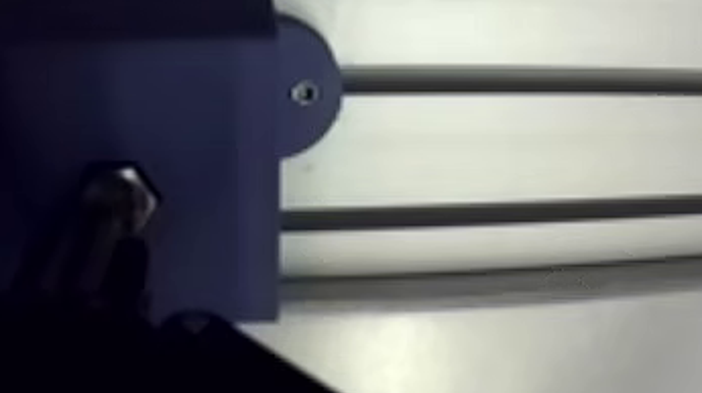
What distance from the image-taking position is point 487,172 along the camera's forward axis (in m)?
0.262

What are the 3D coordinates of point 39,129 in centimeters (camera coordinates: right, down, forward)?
(-6.8, -1.5, 16.0)

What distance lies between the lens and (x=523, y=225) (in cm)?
27.8

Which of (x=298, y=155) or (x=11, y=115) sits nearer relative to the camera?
(x=11, y=115)

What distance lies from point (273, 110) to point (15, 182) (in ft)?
0.201

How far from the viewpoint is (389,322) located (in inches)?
10.86

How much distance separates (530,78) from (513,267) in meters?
0.073

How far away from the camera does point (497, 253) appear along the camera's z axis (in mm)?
281

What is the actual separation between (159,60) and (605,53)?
6.07 inches

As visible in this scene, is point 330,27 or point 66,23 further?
point 330,27

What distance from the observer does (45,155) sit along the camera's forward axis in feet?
0.537

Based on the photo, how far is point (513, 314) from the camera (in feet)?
0.926

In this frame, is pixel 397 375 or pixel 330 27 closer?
pixel 330 27

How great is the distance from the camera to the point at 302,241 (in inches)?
10.55

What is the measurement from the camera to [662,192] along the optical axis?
27.7cm

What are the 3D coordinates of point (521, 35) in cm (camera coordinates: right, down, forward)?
(5.5, -5.0, 24.0)

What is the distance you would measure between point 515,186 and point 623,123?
0.147 ft
